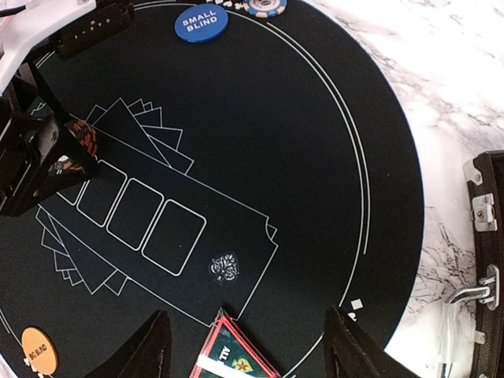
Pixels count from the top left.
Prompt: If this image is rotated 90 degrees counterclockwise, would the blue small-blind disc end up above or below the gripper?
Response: below

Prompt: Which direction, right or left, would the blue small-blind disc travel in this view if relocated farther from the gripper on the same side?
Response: left

